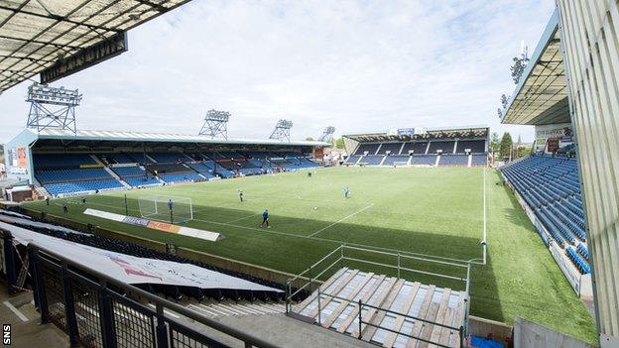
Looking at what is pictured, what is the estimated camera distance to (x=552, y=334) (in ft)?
22.8

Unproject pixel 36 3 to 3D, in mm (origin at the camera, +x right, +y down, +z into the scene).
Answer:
(-7493, -4678, 8641)

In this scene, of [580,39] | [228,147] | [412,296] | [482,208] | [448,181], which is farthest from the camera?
[228,147]

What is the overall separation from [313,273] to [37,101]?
47.9 m

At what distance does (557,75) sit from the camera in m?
20.4

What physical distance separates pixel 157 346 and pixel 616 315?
5503mm

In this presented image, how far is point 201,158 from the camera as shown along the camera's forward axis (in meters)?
65.4

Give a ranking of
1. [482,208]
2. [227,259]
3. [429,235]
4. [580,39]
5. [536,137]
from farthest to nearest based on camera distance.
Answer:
[536,137] > [482,208] > [429,235] > [227,259] > [580,39]

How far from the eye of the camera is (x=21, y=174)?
4200 cm

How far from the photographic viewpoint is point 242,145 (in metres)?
72.9

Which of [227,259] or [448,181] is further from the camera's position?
[448,181]

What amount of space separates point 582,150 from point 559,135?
52.0 metres

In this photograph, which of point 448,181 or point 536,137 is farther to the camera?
point 536,137

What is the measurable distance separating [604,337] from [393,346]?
126 inches

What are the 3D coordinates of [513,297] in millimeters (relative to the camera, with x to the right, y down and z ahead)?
(6722, 4089, 10391)

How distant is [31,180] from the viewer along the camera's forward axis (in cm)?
3988

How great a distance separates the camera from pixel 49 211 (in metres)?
28.2

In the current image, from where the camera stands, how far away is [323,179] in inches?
1924

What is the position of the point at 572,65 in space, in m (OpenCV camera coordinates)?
(4.91, -2.02, 5.88)

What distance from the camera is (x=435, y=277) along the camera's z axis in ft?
39.0

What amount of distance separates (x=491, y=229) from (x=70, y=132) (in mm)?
51509

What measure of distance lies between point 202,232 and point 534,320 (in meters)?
15.5

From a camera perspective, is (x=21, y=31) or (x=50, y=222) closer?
(x=21, y=31)
